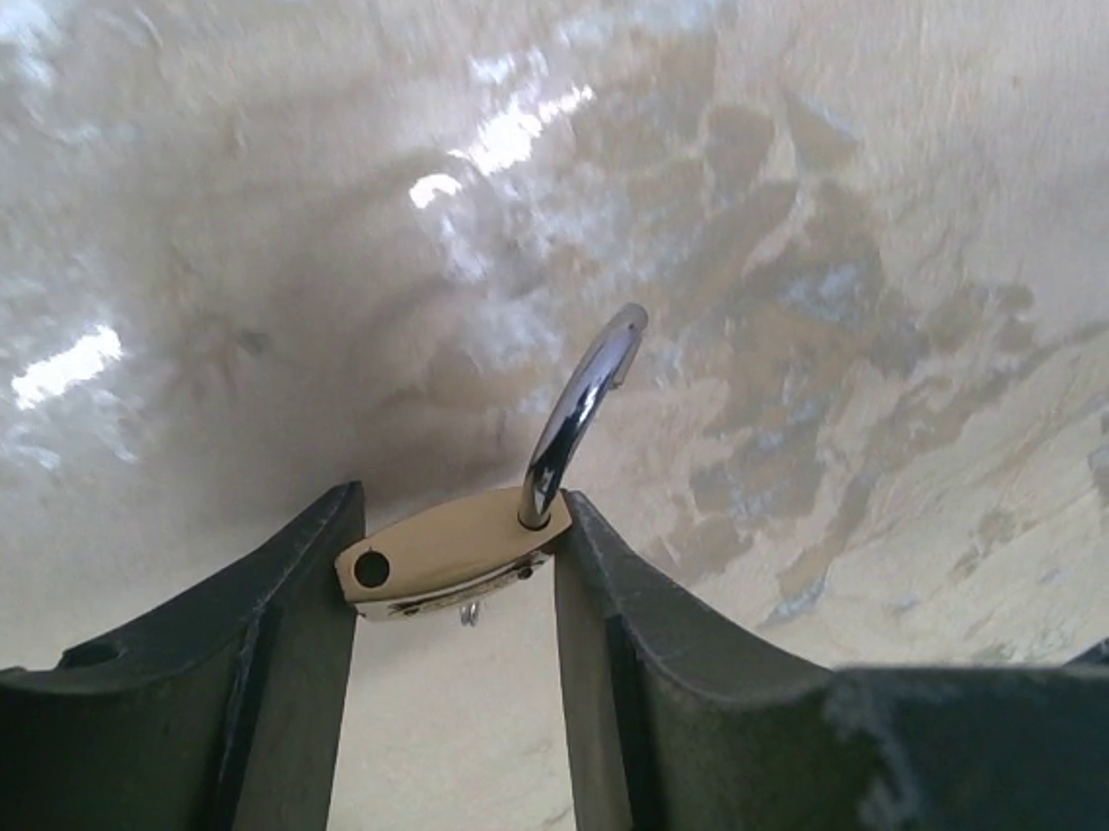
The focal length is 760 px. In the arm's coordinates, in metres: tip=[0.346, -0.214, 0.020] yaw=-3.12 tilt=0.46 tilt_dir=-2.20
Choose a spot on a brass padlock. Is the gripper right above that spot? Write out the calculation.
Brass padlock: pixel (467, 547)
Going straight down, the gripper lands at: (446, 471)
Error right in the image ≈ -0.005 m (measured parallel to the ground, though from here the point appears right of the landing spot)
Error up in the image ≈ 0.012 m (measured parallel to the ground, though from here the point appears below the landing spot)
Image right, in the arm's axes = (cos(yaw), sin(yaw)) = (cos(-3.12), sin(-3.12)) = (-1.000, -0.022)
Image up, in the arm's axes = (-sin(yaw), cos(yaw)) = (0.022, -1.000)
Move = error right × image right + error up × image up = -0.005 × (-1.000, -0.022) + 0.012 × (0.022, -1.000) = (0.005, -0.012) m
New position = tip + move = (0.346, -0.214) + (0.005, -0.012) = (0.351, -0.226) m
Distance to move = √(0.005² + (-0.012)²) = 0.013 m
Lined up (within 0.02 m)? 0.013 < 0.02, so yes
